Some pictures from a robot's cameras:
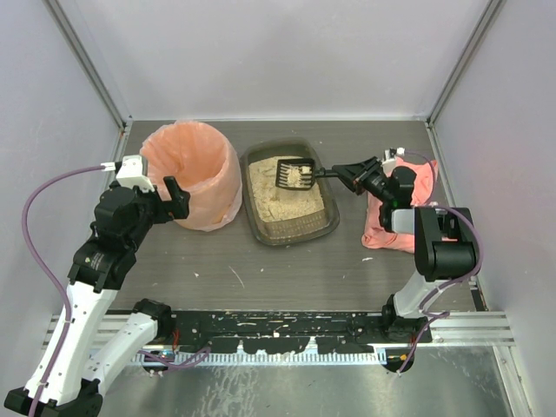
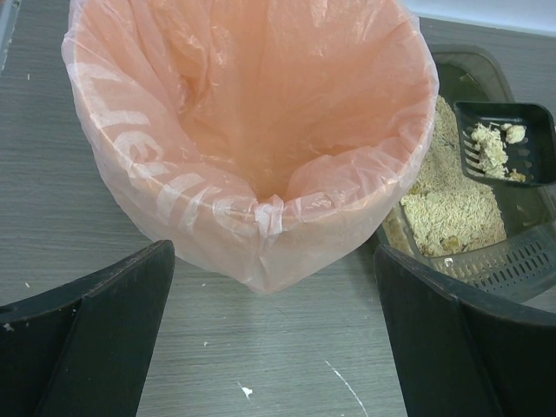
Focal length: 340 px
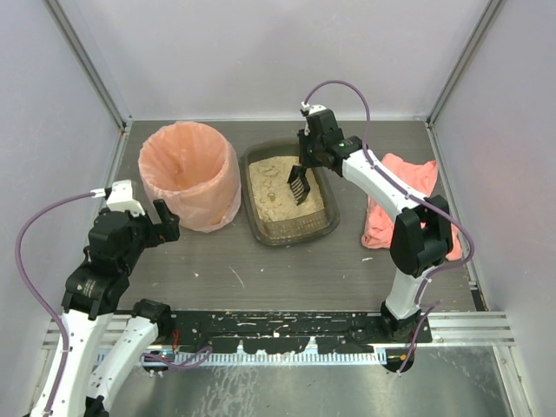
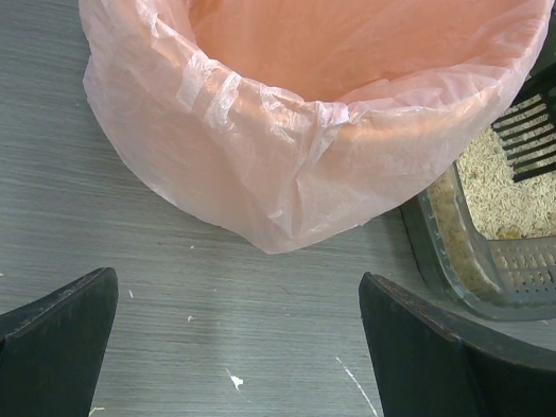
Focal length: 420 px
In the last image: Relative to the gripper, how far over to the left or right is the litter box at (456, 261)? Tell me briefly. Something like 18.6 centimetres to the right.
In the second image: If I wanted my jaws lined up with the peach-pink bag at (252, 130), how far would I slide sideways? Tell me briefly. About 2.7 centimetres to the left, I think.
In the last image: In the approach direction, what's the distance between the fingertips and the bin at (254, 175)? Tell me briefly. Roughly 5.5 centimetres.
